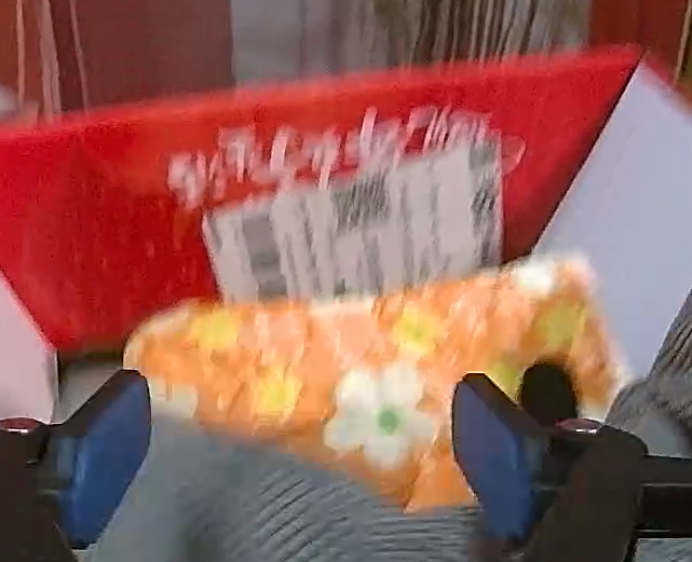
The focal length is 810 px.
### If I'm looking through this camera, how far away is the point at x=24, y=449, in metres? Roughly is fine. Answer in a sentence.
The point at x=24, y=449 sits 0.09 m from the camera.

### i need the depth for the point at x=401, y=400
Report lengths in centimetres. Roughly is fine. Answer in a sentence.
The camera is separated from the point at x=401, y=400 by 28 cm.

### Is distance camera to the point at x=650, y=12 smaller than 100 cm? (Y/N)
Y

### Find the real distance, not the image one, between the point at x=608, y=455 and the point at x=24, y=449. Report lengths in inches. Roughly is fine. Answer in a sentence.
distance from the point at x=608, y=455 to the point at x=24, y=449 is roughly 3 in

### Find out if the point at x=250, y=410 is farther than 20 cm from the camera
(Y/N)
Y

